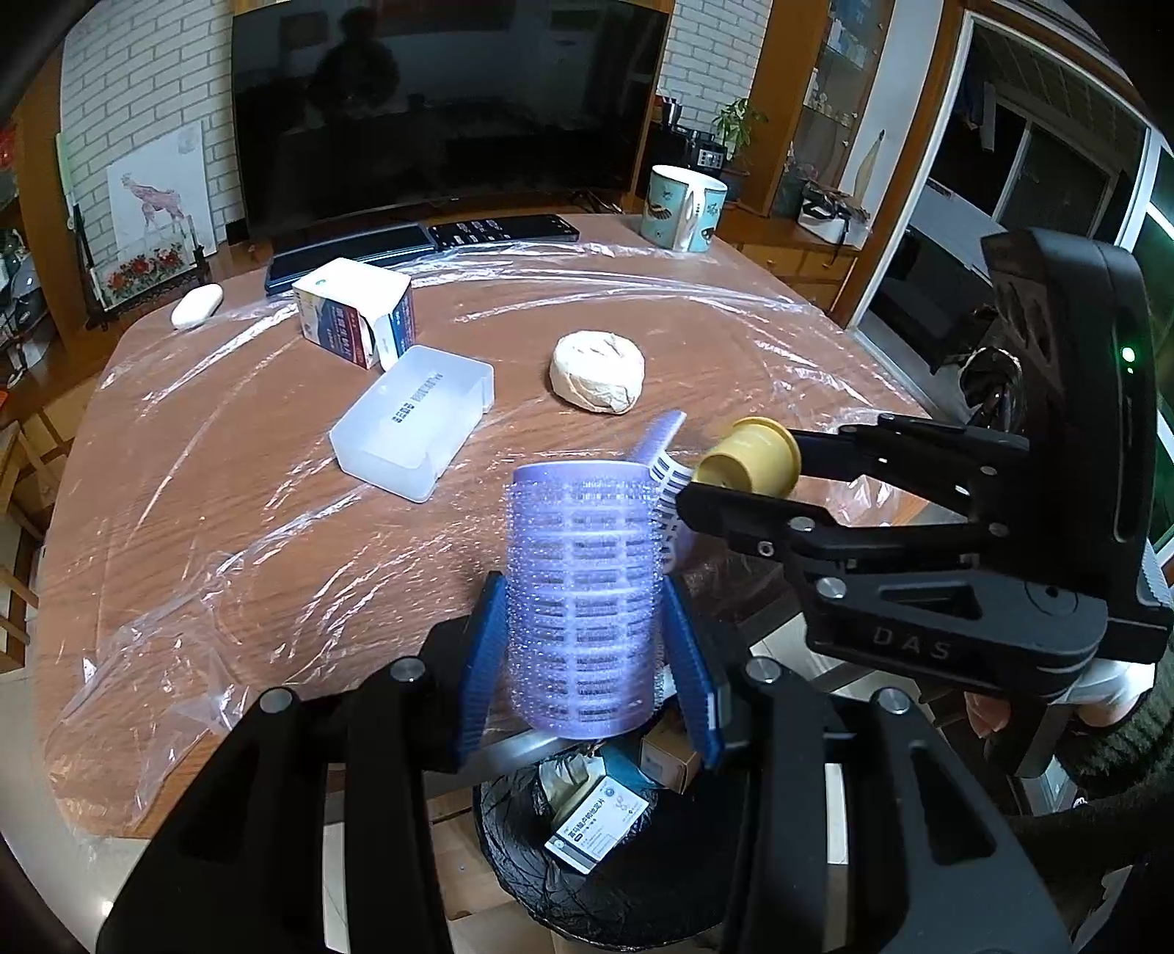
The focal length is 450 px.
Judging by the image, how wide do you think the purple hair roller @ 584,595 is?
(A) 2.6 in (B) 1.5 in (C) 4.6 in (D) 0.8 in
(B)
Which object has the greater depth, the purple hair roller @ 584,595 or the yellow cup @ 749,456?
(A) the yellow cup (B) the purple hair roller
(A)
